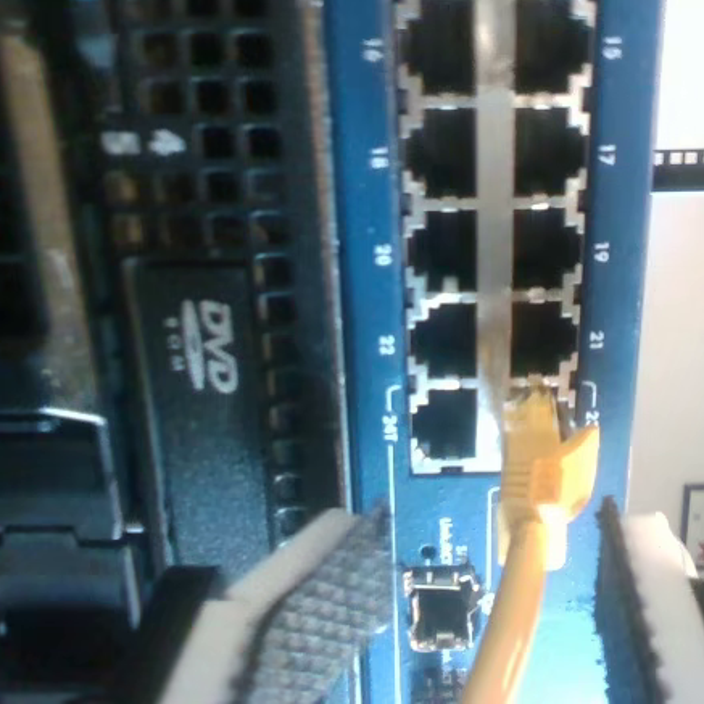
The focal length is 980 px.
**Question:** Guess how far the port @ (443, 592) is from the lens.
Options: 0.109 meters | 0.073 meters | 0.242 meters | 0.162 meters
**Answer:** 0.162 meters

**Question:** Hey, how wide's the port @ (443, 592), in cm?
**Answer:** 1.1 centimeters

